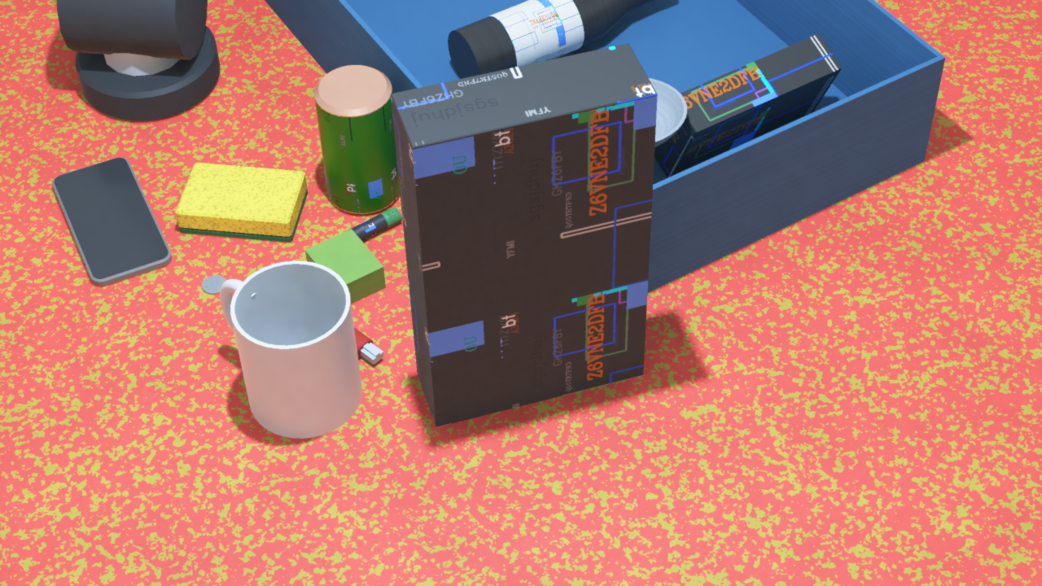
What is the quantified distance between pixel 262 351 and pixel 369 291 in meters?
0.19

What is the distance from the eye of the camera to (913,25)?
171.3cm

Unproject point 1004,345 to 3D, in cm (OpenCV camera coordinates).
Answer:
(39.5, 4.3, 142.7)

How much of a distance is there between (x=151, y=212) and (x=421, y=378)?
0.32 meters

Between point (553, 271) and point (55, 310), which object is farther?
point (55, 310)

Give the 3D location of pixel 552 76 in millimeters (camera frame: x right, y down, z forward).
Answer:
(22, -150, 1209)

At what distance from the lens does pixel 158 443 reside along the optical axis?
1.37 metres

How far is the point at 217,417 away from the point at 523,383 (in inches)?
9.67

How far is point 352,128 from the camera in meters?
1.47

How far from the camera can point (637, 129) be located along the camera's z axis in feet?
3.98

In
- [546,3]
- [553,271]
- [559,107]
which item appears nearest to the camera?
[559,107]

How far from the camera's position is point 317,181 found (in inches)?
62.06

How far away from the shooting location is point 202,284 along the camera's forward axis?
1.49m

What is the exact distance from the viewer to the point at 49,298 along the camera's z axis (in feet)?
4.87

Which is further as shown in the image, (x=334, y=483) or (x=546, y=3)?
(x=546, y=3)

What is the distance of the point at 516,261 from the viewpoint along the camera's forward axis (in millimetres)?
1271

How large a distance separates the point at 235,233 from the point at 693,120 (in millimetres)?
409
